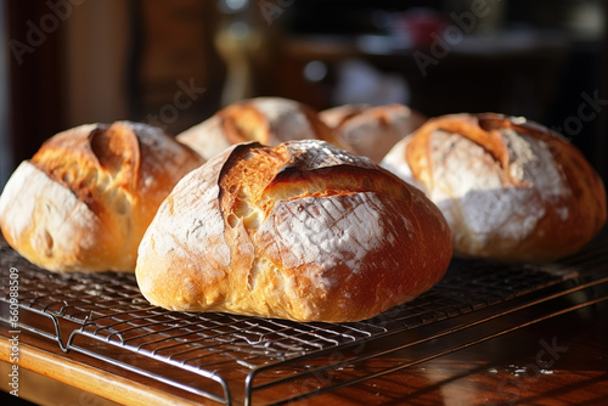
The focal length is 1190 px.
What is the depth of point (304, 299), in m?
0.749
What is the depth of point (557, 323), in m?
0.823
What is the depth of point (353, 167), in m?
0.808
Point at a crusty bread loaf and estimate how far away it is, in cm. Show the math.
Pixel: (292, 237)
Edges: (141, 242), (448, 232)
Apparent size = √((448 − 141)² + (242 − 232)²) = 307 px
Actual size ≈ 20.0 cm
Depth = focal length × actual size / apparent size = 1190 × 20.0 / 307 = 77.5 cm
